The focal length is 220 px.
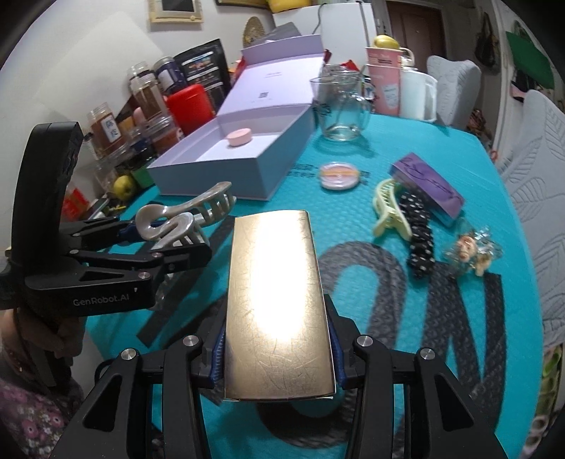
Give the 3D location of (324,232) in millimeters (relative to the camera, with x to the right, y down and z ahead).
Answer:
(44, -8, 204)

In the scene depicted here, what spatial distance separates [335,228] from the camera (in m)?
0.205

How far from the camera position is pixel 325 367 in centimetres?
7.6

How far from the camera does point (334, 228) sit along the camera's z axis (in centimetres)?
20.4

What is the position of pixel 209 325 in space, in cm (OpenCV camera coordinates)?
(-3.1, 3.8, 9.0)

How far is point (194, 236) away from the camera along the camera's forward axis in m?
0.151

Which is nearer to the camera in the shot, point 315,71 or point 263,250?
point 263,250

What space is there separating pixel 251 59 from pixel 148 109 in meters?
0.313

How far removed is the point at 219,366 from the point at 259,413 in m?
0.073

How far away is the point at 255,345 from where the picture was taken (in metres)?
0.084

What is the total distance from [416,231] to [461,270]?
53 mm

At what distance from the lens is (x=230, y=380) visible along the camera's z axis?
7.6 cm

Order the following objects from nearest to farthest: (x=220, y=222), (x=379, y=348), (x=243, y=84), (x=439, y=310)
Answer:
(x=379, y=348) → (x=439, y=310) → (x=220, y=222) → (x=243, y=84)

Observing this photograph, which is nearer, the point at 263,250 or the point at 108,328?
the point at 263,250

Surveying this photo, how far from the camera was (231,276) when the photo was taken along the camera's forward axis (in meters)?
0.105

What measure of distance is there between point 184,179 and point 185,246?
0.182m

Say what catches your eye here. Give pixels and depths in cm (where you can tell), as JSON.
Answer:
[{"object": "gold box", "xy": [279, 304], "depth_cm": 9.5}, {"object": "clear flower clip", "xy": [471, 252]}, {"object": "purple box", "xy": [429, 183], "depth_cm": 18.2}, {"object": "black dotted scrunchie", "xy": [420, 229], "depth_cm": 15.5}]

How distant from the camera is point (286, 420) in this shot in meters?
0.104
